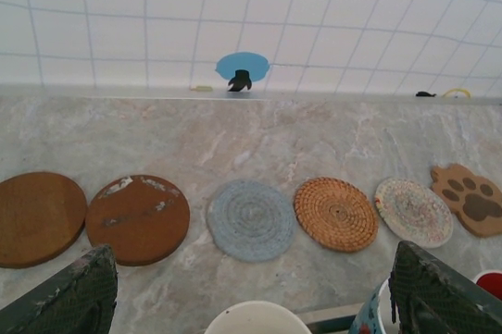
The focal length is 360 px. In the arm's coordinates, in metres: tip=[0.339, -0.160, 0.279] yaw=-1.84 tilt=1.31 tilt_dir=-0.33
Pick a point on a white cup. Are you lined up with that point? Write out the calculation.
White cup: pixel (255, 330)
Going straight down, the gripper lands: below the picture
Gap right in the picture ≈ 0.042 m
Gap up in the picture ≈ 0.052 m
Picture right, in the arm's axes = (cos(yaw), sin(yaw)) = (cos(-1.84), sin(-1.84)) = (-0.266, -0.964)
Picture up, in the arm's axes = (-sin(yaw), cos(yaw)) = (0.964, -0.266)
Move = gap right · picture right + gap up · picture up = 0.042 · (-0.266, -0.964) + 0.052 · (0.964, -0.266) = (0.039, -0.054) m
Target = tip + move = (0.339, -0.160) + (0.039, -0.054) = (0.378, -0.214) m
Length of the move = √(0.039² + (-0.054)²) = 0.067 m
Lined up (within 0.02 m)? 0.067 ≥ 0.02, so no
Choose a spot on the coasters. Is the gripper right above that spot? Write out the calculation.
Coasters: pixel (252, 219)
Going straight down, the gripper lands: below the picture
Gap right in the picture ≈ 0.054 m
Gap up in the picture ≈ 0.196 m
Picture right, in the arm's axes = (cos(yaw), sin(yaw)) = (cos(-1.84), sin(-1.84)) = (-0.266, -0.964)
Picture up, in the arm's axes = (-sin(yaw), cos(yaw)) = (0.964, -0.266)
Move = gap right · picture right + gap up · picture up = 0.054 · (-0.266, -0.964) + 0.196 · (0.964, -0.266) = (0.175, -0.104) m
Target = tip + move = (0.339, -0.160) + (0.175, -0.104) = (0.514, -0.264) m
Length of the move = √(0.175² + (-0.104)²) = 0.204 m
Lined up (within 0.02 m)? 0.204 ≥ 0.02, so no
